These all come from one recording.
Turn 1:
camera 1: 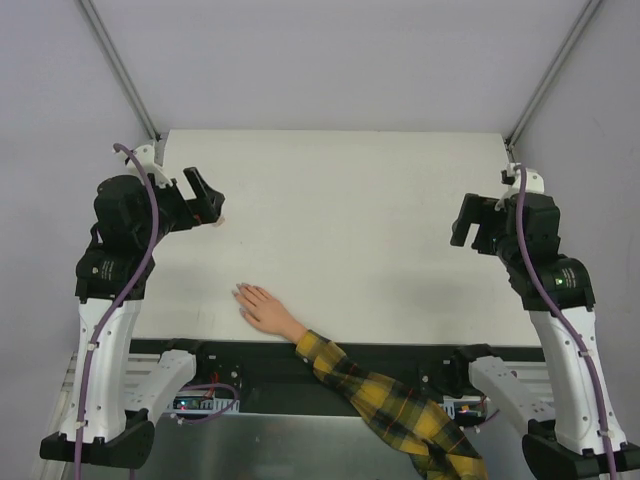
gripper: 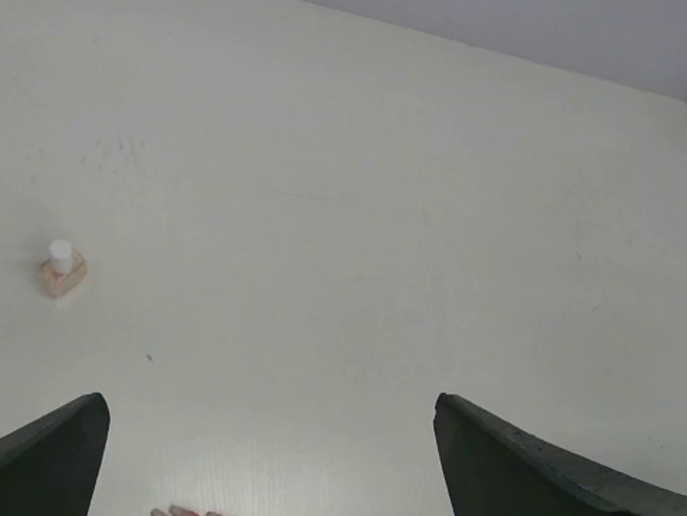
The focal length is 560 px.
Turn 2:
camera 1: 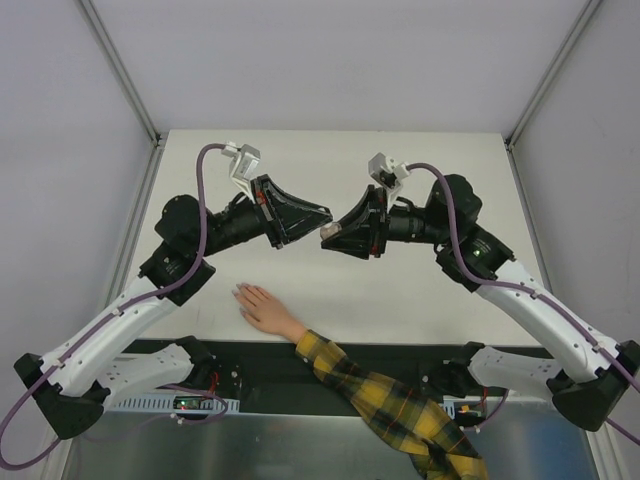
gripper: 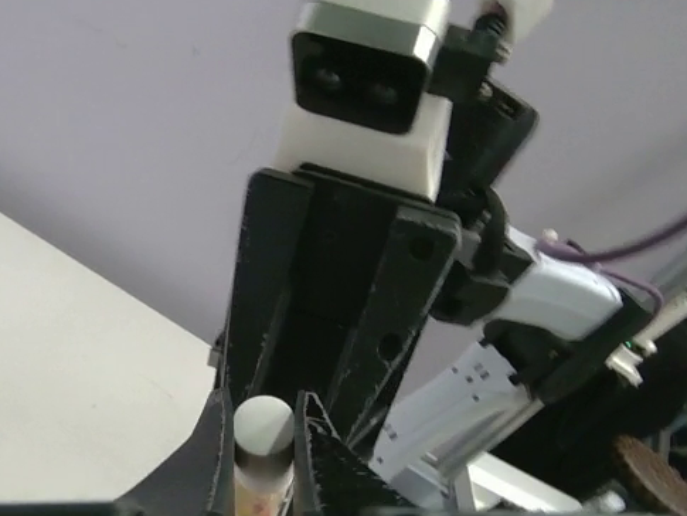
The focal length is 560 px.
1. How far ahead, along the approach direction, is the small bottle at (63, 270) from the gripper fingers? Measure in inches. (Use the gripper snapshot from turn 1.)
About 9.4 in
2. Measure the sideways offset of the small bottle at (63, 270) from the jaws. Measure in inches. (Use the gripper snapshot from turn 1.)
6.6 in left
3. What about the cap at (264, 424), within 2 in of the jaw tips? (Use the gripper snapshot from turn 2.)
Yes
